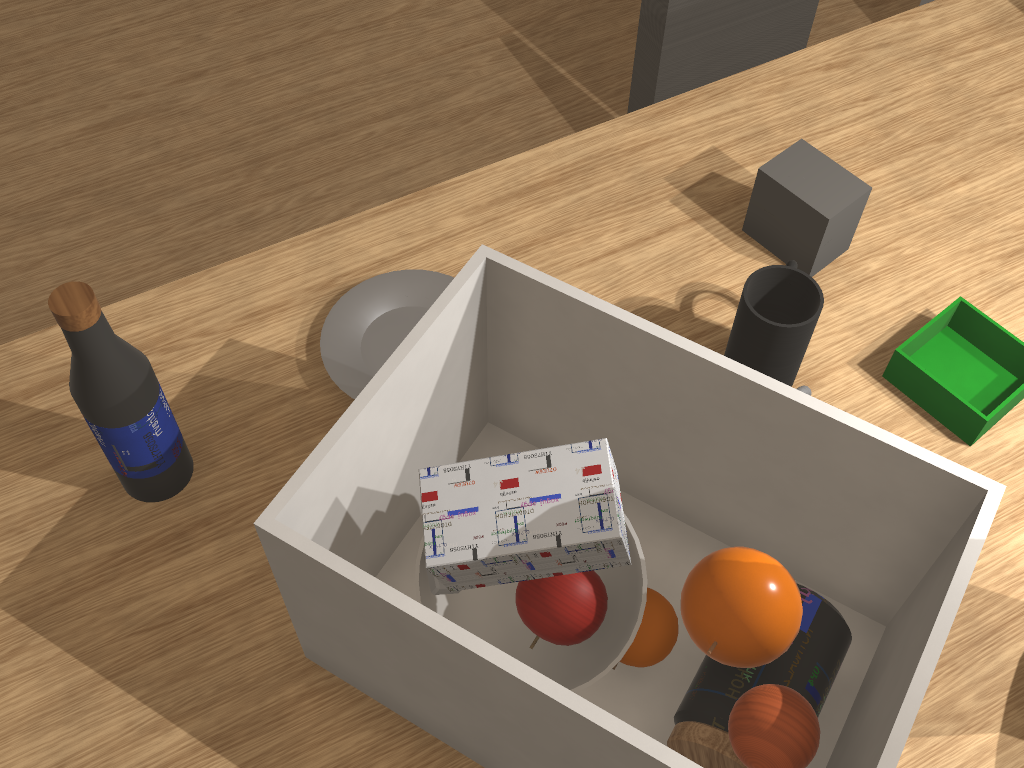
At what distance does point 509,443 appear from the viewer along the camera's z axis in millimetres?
952

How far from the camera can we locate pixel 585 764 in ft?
2.17

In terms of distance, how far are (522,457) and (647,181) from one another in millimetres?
512

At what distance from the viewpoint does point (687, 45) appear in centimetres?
204.0

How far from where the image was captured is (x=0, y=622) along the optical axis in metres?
0.86

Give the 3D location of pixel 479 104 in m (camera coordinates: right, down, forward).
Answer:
(-0.066, -0.566, 2.248)

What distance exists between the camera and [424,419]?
0.82 m

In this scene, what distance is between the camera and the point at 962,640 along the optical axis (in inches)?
33.81

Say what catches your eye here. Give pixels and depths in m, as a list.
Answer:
- bottle (121, 399): 0.803 m
- block (805, 207): 1.008 m

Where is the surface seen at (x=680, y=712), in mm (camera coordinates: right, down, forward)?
(116, 226, 764)

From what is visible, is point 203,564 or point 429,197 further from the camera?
point 429,197

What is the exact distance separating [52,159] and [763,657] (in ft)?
6.16

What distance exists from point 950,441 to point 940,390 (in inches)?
1.88

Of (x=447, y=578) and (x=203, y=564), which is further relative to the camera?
(x=203, y=564)

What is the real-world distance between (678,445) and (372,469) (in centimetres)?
23.0

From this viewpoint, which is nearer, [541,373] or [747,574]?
[747,574]

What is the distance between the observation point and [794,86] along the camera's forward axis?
48.00 inches

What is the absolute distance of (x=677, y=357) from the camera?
0.75 metres
